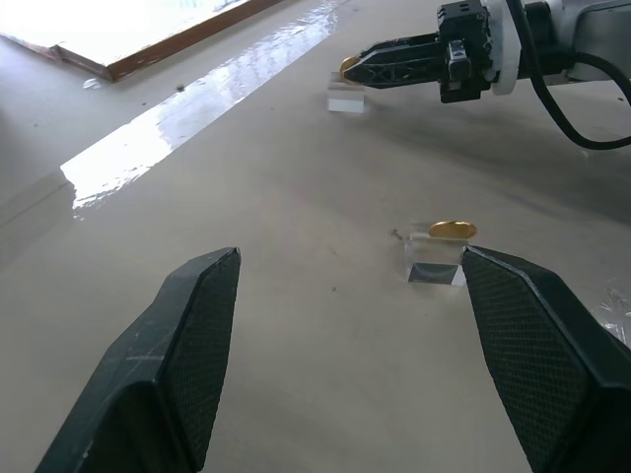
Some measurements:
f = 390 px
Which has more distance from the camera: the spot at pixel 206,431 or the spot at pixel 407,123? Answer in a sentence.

Of the spot at pixel 407,123 and the spot at pixel 206,431, the one sitting further away is the spot at pixel 407,123.

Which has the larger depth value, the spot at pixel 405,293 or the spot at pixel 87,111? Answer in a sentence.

In terms of distance to the camera, between the spot at pixel 405,293 and the spot at pixel 87,111 the larger belongs to the spot at pixel 87,111.

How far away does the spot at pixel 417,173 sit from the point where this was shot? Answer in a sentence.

The spot at pixel 417,173 has a depth from the camera of 0.252 metres.

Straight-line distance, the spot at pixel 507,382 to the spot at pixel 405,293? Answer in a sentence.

Measured point to point, the spot at pixel 507,382 and the spot at pixel 405,293 are 0.109 metres apart.

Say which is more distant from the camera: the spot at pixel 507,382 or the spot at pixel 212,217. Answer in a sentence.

Ranking the spot at pixel 507,382 and the spot at pixel 212,217 by depth, the farther comes out as the spot at pixel 212,217.

